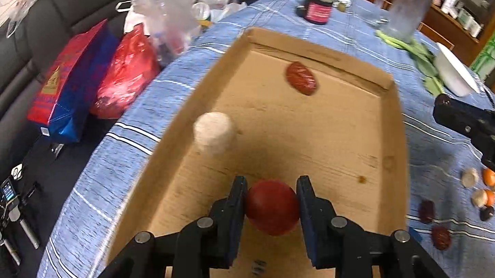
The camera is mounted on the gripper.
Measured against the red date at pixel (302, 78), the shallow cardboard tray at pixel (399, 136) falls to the right in the image.
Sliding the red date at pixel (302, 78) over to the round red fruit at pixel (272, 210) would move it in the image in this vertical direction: down.
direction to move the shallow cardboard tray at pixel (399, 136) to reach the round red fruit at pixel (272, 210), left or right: left
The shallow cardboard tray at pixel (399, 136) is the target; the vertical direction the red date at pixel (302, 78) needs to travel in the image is down.
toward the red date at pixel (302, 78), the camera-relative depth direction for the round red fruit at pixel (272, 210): farther
